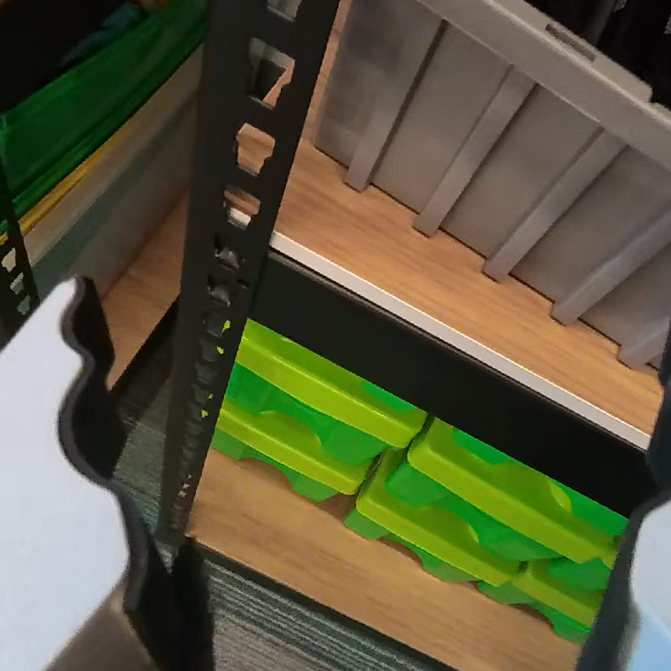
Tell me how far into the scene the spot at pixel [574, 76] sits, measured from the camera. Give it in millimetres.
170 mm.
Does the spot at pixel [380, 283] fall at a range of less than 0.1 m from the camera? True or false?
False.
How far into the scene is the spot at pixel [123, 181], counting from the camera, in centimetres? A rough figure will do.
66 cm.
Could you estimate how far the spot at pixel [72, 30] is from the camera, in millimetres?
365 mm.
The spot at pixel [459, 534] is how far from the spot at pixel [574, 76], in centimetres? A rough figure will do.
58 cm.
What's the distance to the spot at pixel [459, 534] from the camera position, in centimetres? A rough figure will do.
68 cm.
